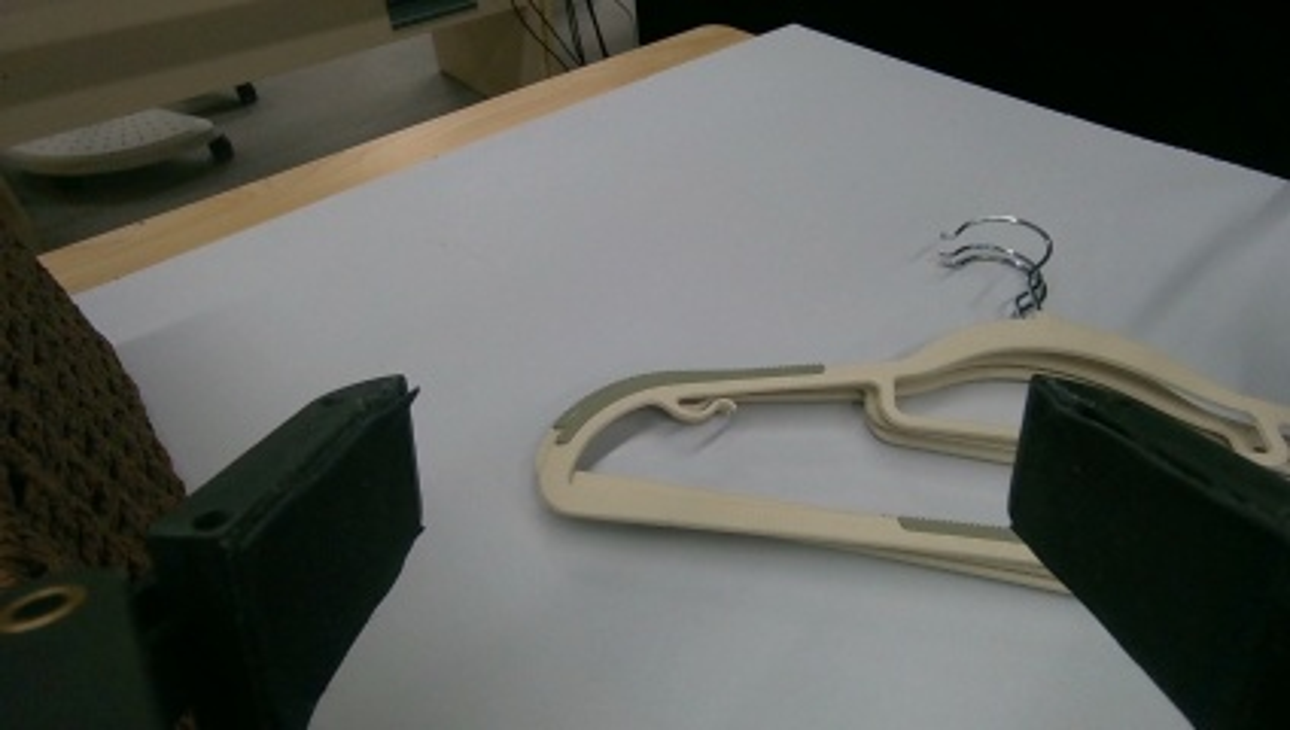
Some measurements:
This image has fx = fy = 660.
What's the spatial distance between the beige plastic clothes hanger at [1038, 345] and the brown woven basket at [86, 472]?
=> 14.0 inches
